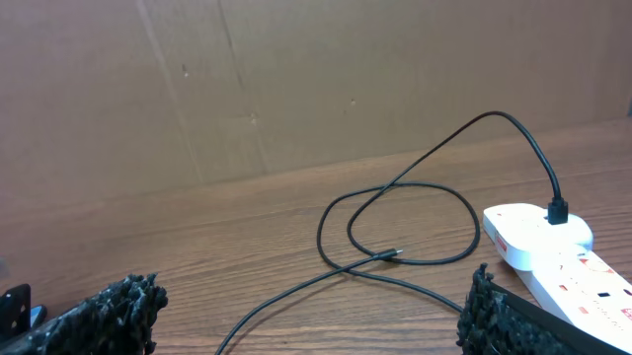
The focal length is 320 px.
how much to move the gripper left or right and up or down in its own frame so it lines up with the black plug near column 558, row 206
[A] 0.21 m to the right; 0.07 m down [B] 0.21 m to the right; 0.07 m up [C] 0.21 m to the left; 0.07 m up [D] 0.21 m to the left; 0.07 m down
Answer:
A
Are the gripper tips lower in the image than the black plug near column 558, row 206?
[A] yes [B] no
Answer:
A
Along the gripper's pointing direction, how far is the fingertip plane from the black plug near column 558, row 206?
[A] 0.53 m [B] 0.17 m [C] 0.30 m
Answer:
B
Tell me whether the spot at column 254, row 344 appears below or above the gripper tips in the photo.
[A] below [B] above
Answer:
A
